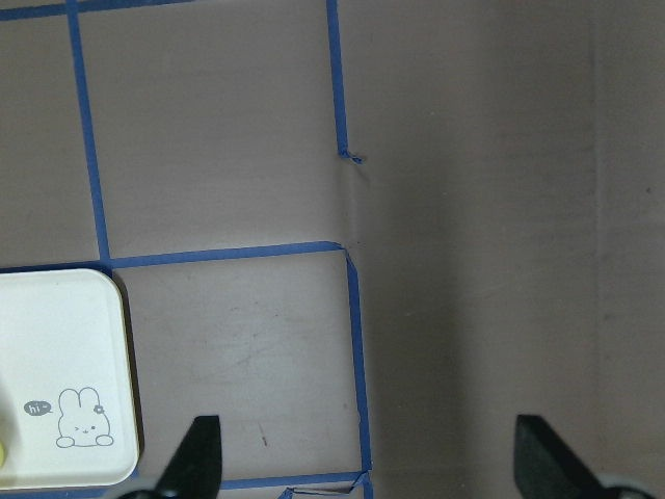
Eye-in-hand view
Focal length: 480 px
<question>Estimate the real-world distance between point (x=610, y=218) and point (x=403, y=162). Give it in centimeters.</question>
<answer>~20.6 centimeters</answer>
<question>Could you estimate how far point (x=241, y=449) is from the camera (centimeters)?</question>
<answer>~49.4 centimeters</answer>
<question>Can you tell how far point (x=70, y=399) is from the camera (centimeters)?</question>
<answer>~48.8 centimeters</answer>
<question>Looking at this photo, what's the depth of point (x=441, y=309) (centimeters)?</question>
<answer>~47.5 centimeters</answer>
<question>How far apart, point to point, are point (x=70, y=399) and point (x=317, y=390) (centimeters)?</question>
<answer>~25.1 centimeters</answer>
